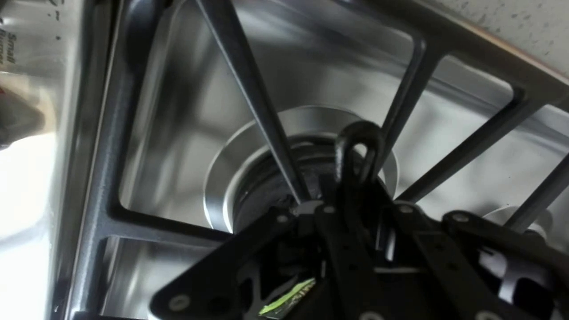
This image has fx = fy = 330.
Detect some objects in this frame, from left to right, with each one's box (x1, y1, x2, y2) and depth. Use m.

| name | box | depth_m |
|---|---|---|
| stainless steel gas stove | [52, 0, 569, 320] | 0.215 |
| black metal stove grate | [55, 0, 569, 320] | 0.143 |
| round stove burner | [204, 106, 398, 232] | 0.228 |

